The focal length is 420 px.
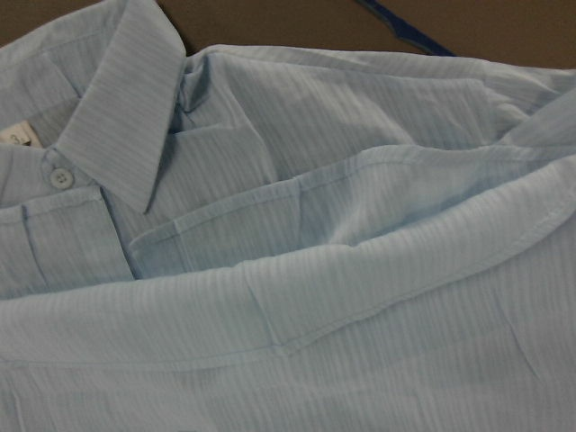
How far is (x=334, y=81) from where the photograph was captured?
232 millimetres

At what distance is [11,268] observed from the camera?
0.878 ft

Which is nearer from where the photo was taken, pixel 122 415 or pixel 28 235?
pixel 28 235

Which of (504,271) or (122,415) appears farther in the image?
(122,415)

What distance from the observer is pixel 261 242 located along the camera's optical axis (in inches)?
10.03

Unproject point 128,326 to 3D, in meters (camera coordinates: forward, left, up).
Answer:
(0.259, 0.100, -0.069)

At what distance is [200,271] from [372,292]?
10.7 cm

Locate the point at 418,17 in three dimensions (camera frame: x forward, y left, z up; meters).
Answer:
(0.222, -0.069, 0.105)

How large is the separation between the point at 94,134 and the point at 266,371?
0.587 ft

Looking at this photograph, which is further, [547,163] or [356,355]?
[356,355]

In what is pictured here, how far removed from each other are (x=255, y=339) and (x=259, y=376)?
3.2 centimetres

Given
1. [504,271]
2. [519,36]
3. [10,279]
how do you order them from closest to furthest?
[519,36]
[504,271]
[10,279]

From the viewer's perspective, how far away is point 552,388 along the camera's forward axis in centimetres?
25.9

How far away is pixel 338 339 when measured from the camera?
261 mm

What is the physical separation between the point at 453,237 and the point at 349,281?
0.059 m

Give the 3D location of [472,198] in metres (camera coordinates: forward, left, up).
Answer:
(0.228, -0.100, 0.009)

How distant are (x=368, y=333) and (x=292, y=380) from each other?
0.058m

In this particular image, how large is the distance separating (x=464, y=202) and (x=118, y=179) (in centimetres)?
20.2

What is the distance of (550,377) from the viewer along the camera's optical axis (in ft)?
0.845

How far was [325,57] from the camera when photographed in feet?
0.753

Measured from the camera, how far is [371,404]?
270mm

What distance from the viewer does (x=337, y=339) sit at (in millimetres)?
261

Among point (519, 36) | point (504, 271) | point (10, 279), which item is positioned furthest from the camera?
point (10, 279)
